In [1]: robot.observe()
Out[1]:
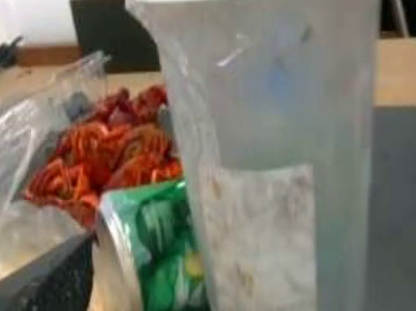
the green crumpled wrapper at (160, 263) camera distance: 9.6 in
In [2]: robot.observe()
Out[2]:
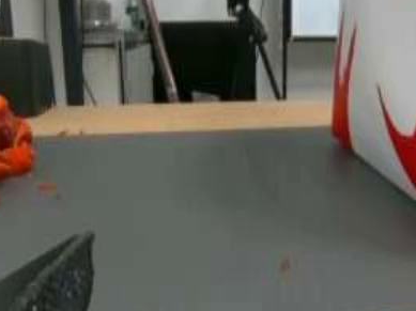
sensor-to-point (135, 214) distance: 13.2 in
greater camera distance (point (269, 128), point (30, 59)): point (30, 59)
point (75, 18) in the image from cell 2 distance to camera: 56.6 in
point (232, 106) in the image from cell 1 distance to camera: 6.0 in
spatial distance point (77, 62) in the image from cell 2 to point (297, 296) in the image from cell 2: 52.4 in
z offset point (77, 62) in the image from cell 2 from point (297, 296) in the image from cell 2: 49.4 in
